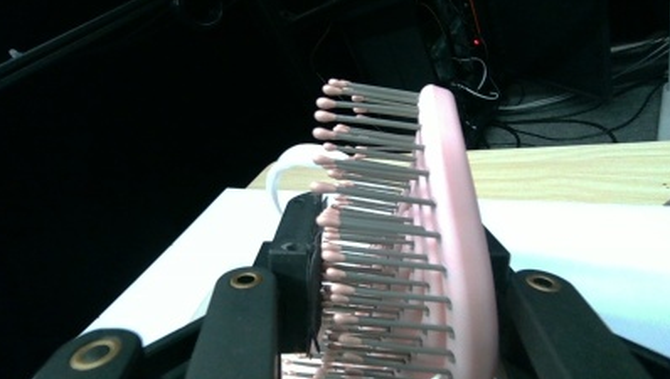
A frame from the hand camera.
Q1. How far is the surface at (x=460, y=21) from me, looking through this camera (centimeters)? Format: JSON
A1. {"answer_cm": 142.1}

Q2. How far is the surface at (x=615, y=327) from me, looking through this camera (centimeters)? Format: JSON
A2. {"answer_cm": 19.1}

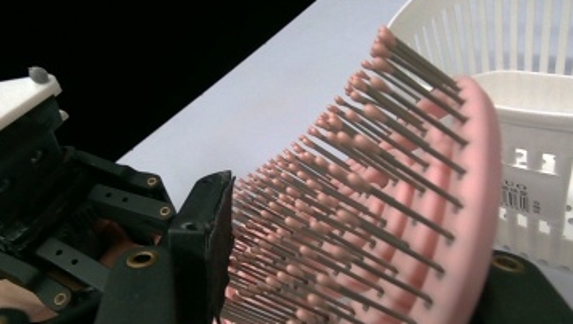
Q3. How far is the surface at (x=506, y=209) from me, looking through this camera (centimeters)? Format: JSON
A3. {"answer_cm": 15.2}

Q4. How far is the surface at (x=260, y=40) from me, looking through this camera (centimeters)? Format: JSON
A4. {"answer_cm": 108.3}

